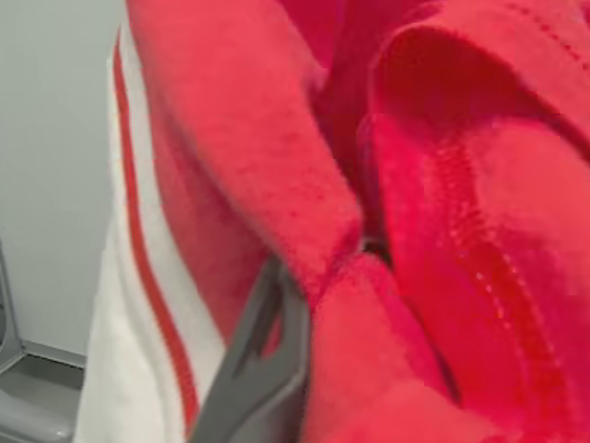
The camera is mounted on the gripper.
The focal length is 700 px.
What distance separates the spot at (254, 372) from the camera?
A: 2 cm
B: 1 cm
C: 8 cm
D: 4 cm
-> C
quick q: the spot at (234, 395) farther from cam than the spot at (47, 271)?
A: No
B: Yes
-> A
Find the distance between the spot at (27, 386) and the spot at (47, 271).
A: 36 cm
B: 135 cm
C: 70 cm
D: 19 cm
-> D
